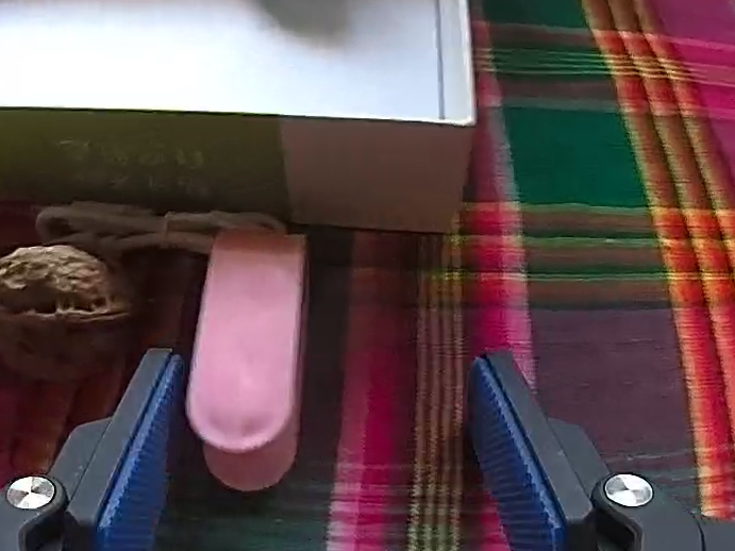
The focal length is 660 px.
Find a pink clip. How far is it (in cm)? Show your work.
Position in the image: (251, 354)
Edge pixels: (191, 355), (302, 364)
Size in pixels = √((302 − 191)² + (364 − 355)²) = 111 px
True size ≈ 1.9 cm
Depth = focal length × true size ÷ size in pixels = 660 × 1.9 ÷ 111 = 11.3 cm
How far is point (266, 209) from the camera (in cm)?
14.5
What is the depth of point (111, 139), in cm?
13.3
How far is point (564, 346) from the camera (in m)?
0.13
